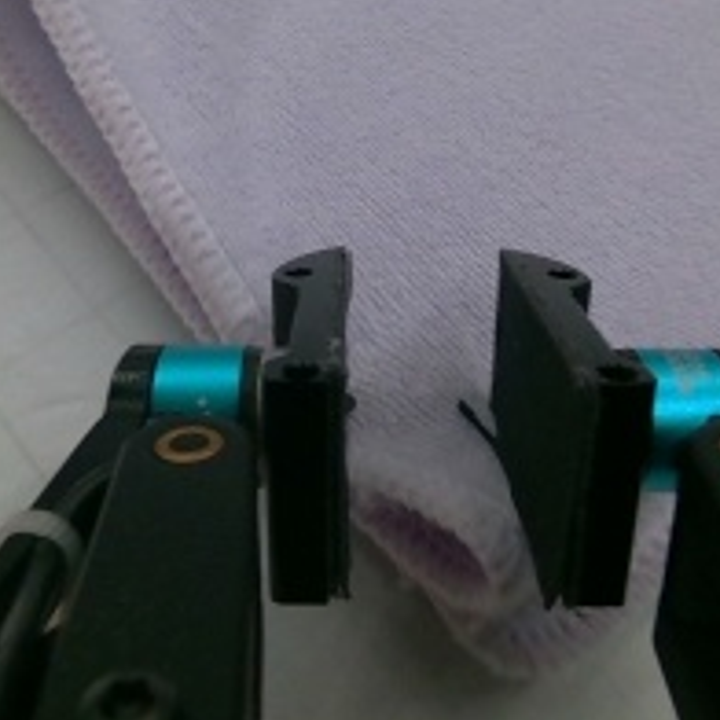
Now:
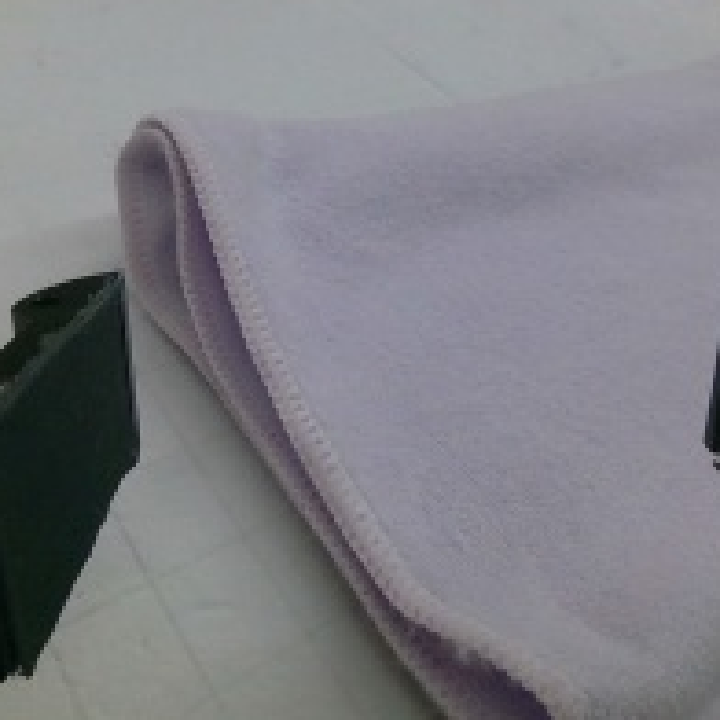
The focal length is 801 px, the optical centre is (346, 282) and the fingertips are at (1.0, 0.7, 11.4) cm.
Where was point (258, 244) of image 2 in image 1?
out of view
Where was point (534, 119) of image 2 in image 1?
out of view
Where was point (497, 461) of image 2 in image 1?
[423, 193]
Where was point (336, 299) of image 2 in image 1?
[195, 3]
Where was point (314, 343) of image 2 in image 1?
[172, 73]
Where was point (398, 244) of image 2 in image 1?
out of view
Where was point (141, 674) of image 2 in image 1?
out of view
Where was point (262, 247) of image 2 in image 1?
out of view
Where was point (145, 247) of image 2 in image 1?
out of view
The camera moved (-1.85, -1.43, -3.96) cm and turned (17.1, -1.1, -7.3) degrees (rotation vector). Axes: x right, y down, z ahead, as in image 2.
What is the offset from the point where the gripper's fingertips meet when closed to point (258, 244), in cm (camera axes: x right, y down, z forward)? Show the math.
Same point in image 1: out of view, so can't triangulate
Depth by eye ≈ 18.7 cm
Right of the camera = (x - centre x) · depth / focal length = (258 - 346) · 18.7 / 801 = -2.1 cm
Down from the camera = (y - centre y) · depth / focal length = (244 - 282) · 18.7 / 801 = -0.9 cm
Offset = (right, down, depth) - fingertips = (-2.1, -0.9, 18.7) - (1.0, 0.7, 11.4) = (-3.1, -1.6, 7.3) cm
Between the fingers? no
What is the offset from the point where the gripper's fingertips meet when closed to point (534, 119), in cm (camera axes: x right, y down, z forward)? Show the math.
Same point in image 1: out of view, so can't triangulate
Depth by eye ≈ 27.3 cm
Right of the camera = (x - centre x) · depth / focal length = (534 - 346) · 27.3 / 801 = 6.4 cm
Down from the camera = (y - centre y) · depth / focal length = (119 - 282) · 27.3 / 801 = -5.6 cm
Offset = (right, down, depth) - fingertips = (6.4, -5.6, 27.3) - (1.0, 0.7, 11.4) = (5.4, -6.3, 15.9) cm
Between the fingers? no
